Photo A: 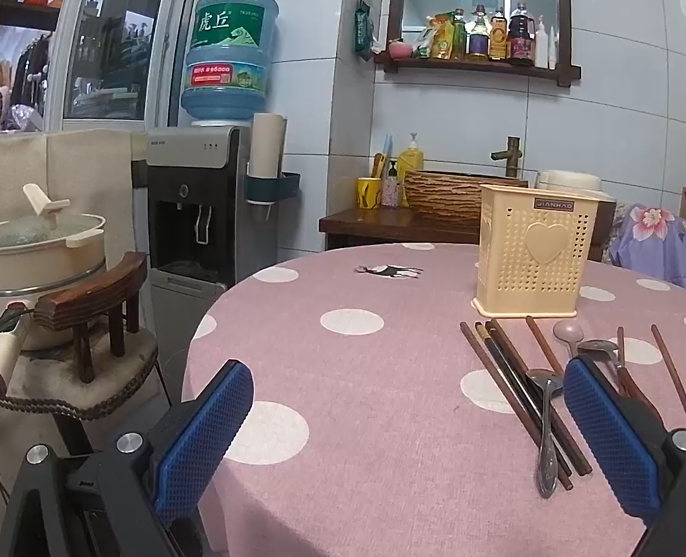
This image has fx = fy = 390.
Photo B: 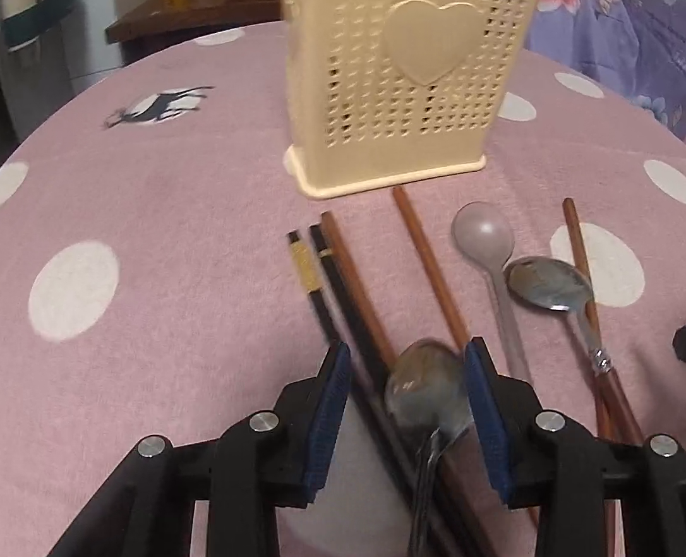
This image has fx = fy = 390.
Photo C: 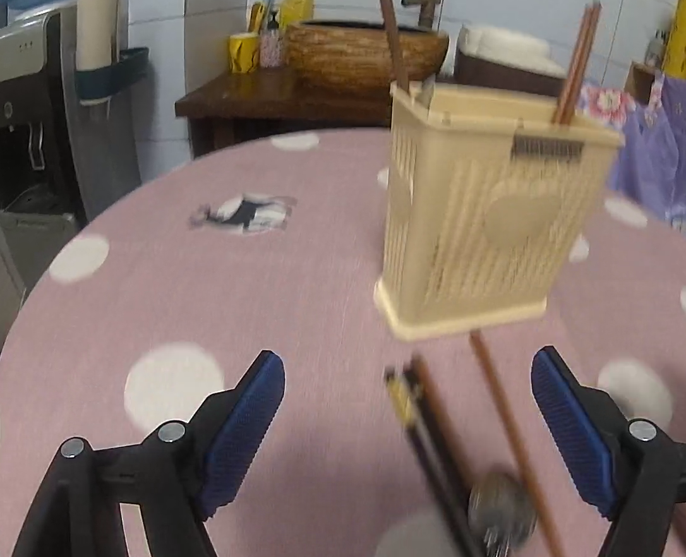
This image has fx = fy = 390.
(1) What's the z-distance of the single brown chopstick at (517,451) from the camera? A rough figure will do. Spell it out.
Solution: One hundred ninety-six millimetres.
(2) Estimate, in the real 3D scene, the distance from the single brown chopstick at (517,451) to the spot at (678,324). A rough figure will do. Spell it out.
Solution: Two hundred thirty-six millimetres.
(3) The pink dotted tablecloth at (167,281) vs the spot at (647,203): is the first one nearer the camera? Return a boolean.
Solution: True
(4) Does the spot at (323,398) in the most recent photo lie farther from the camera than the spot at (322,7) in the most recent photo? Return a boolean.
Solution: False
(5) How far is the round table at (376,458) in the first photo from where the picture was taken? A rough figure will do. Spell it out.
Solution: Two hundred twenty-eight millimetres.
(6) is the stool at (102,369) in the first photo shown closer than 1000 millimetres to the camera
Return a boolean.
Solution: True
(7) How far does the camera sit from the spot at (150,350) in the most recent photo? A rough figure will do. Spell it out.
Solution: Two hundred forty-nine millimetres.
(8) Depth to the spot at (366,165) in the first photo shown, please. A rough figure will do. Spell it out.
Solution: One thousand four hundred forty-one millimetres.
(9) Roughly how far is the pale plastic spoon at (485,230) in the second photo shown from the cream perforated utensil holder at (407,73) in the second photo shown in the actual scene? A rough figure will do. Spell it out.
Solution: Ninety-five millimetres.
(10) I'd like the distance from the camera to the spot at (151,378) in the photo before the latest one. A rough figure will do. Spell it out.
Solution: One hundred sixty-one millimetres.
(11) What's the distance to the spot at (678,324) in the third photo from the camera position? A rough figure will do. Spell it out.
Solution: Two hundred sixty-seven millimetres.
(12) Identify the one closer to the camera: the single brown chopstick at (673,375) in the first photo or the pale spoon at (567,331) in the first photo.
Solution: The single brown chopstick.
